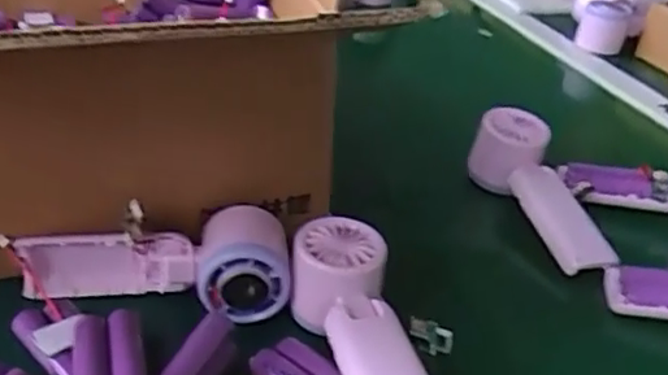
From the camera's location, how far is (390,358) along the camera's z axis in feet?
1.36

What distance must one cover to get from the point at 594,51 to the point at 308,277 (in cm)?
67.7

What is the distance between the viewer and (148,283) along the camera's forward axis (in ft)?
1.50

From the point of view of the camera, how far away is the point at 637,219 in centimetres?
61.6

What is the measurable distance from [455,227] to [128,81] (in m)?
0.31

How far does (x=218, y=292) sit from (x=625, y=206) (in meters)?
0.36

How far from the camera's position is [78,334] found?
0.39 metres

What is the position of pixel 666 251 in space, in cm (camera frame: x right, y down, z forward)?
(27.1, 5.3, 62.0)

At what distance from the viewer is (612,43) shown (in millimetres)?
966

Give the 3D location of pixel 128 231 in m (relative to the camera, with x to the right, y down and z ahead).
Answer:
(-0.122, 0.026, 0.427)

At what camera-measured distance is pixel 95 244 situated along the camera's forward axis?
17.38 inches

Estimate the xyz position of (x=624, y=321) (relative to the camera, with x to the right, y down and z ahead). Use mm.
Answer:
(196, 91, 511)

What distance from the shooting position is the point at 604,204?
612mm

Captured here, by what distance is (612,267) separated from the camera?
535mm

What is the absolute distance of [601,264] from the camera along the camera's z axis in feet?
1.75

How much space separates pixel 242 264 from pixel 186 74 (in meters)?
0.17

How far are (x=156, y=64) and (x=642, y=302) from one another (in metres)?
0.37

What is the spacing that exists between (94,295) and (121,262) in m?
0.03
